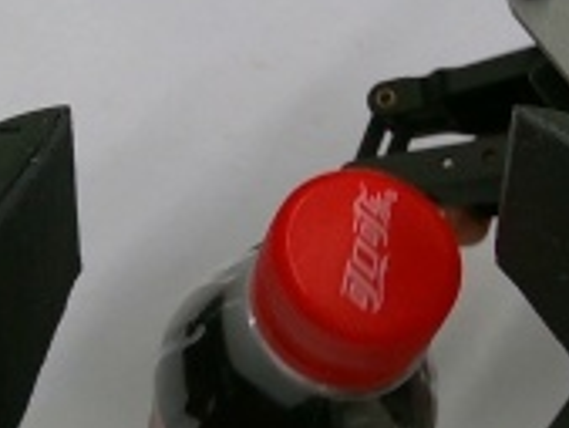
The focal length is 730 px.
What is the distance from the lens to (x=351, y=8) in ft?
1.284

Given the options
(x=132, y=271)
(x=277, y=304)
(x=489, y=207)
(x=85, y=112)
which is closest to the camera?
(x=277, y=304)

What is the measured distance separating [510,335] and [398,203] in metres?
0.212

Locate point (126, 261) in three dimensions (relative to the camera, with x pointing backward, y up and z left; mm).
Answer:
(-299, -19, 65)

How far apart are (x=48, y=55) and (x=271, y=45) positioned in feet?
0.361

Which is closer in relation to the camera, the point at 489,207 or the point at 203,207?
the point at 489,207

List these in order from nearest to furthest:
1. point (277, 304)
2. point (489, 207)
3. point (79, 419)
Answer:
point (277, 304)
point (489, 207)
point (79, 419)

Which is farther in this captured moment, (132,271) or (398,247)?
(132,271)

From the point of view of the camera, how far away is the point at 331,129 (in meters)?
0.350

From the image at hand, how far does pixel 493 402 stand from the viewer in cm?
30.3

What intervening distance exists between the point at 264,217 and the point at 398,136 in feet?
0.443

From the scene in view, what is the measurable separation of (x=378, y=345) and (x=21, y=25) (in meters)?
0.289

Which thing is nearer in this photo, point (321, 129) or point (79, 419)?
point (79, 419)

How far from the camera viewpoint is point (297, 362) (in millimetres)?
128

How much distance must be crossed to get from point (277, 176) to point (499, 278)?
10.8 centimetres

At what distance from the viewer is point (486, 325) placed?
1.047ft

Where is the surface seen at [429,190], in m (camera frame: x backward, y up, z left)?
(-0.180, 0.006, -0.035)

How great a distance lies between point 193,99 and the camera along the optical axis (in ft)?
1.125

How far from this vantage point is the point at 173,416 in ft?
0.509

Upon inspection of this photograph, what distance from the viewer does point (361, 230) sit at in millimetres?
124

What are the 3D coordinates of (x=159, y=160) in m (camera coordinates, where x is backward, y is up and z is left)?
(-0.324, 0.024, 0.056)

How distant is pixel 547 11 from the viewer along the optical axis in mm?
119
